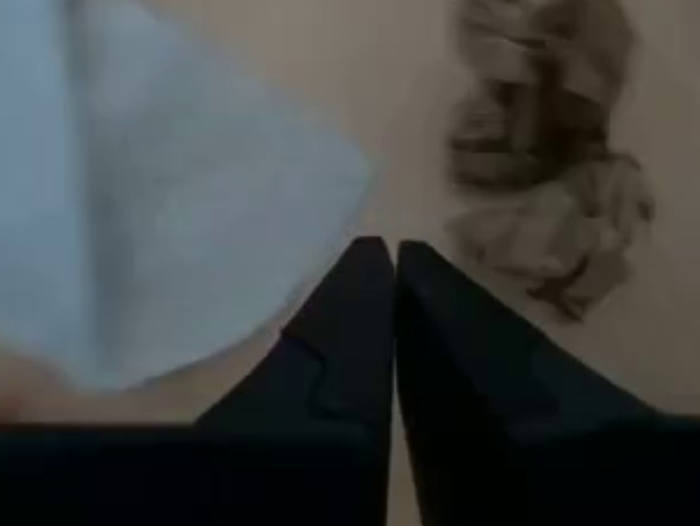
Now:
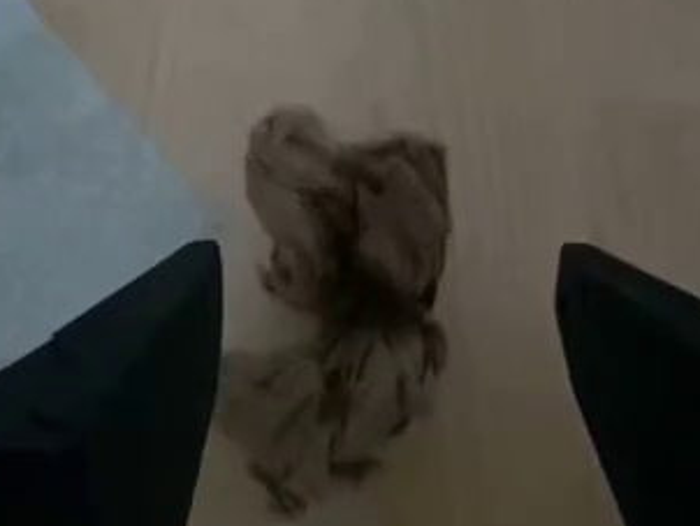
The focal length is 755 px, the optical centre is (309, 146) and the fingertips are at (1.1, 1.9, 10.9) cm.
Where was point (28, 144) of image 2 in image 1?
[205, 144]
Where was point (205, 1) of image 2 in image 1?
out of view
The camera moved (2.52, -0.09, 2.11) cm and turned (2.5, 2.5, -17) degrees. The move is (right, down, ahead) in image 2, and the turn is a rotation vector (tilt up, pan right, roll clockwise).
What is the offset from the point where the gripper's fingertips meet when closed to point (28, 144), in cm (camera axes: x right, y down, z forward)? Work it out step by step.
Same point in image 1: (205, 144)
Lens distortion: small
Corrected for the turn = (205, 144) rotated by (-2.5, -2.5, 17) degrees = (172, 141)
Disparity in x = 172 − 28 = 144 px
Pixels from centre = 172 − 309 = -137 px
Depth = (focal length × move right − pixels from centre × move ahead) ÷ disparity = (755 × 2.52 − (-137) × 2.11) ÷ 144 = (1902.6 − (-289.07)) ÷ 144 = 2191.67 ÷ 144 = 15.2 cm
Right of the camera = (x − centre x) × depth ÷ focal length = (28 − 309) × 15.2 ÷ 755 = -5.7 cm
Down from the camera = (y − centre y) × depth ÷ focal length = (144 − 146) × 15.2 ÷ 755 = 0.0 cm
From the fingertips = (right, down, depth) − fingertips = (-5.7, 0.0, 15.2) − (1.1, 1.9, 10.9) = (-6.8, -1.9, 4.3) cm
If I closed now, would that point be between the fingertips? no
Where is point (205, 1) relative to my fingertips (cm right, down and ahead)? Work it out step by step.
Same point in image 1: out of view, so can't triangulate
Depth by eye ≈ 16.5 cm
Right of the camera = (x − centre x) × depth ÷ focal length = (205 − 309) × 16.5 ÷ 755 = -2.3 cm
Down from the camera = (y − centre y) × depth ÷ focal length = (1 − 146) × 16.5 ÷ 755 = -3.2 cm
From the fingertips = (right, down, depth) − fingertips = (-2.3, -3.2, 16.5) − (1.1, 1.9, 10.9) = (-3.4, -5.1, 5.6) cm
If I closed now, would that point be between the fingertips? no
